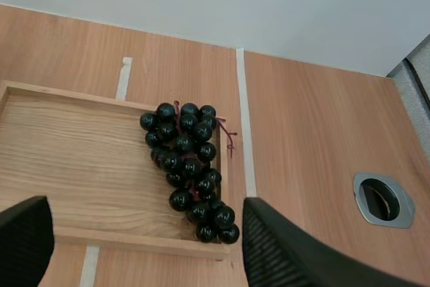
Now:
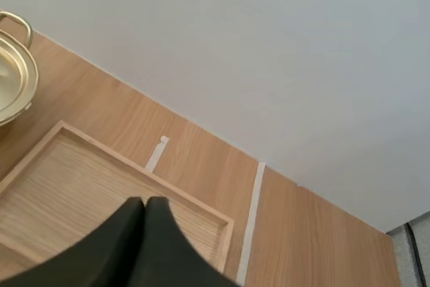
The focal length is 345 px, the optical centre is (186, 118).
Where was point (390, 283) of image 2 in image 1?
[400, 123]
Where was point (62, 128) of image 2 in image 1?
[7, 88]
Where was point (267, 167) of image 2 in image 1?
[247, 51]
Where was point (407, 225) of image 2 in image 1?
[405, 60]
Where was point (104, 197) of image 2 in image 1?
[81, 142]
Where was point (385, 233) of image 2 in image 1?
[385, 76]
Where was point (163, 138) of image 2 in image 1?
[126, 59]
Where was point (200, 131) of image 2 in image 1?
[164, 38]
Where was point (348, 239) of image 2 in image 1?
[349, 96]
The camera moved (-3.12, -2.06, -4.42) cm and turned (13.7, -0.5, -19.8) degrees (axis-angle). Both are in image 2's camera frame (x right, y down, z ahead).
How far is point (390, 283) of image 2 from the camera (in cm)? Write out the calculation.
Same point in image 1: (400, 123)
Lens distortion: small
With the camera's turn undone = (400, 123) rotated by (-13.7, 0.5, 19.8) degrees = (387, 285)
Disparity in x = 387 - 390 = -3 px, too small to triangulate
Depth ≈ 52.5 cm
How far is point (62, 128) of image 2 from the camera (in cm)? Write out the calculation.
Same point in image 1: (7, 88)
Lens distortion: small
With the camera's turn undone = (7, 88) rotated by (-13.7, 0.5, 19.8) degrees = (19, 111)
Disparity in x = 19 - 62 = -43 px
Pixels from centre = 19 - 186 = -167 px
Depth = (focal length * move right - pixels from centre * move ahead) / disparity = (345 * (-3.12) - (-167) * (-4.42)) / (-43) = (-1076.4 - 738.14) / (-43) = -1814.54 / (-43) = 42.2 cm
